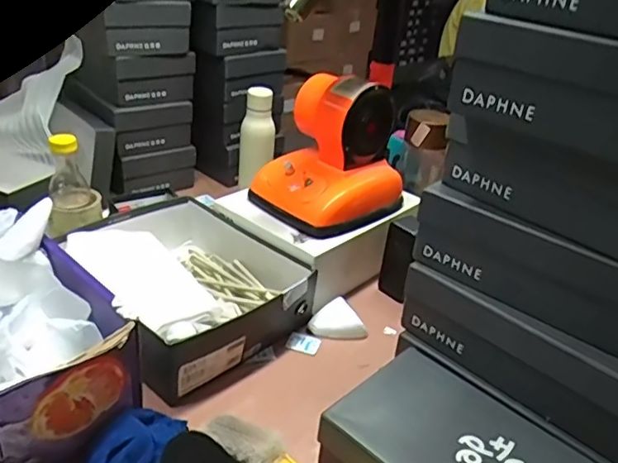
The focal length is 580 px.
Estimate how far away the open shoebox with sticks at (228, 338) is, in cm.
84.6
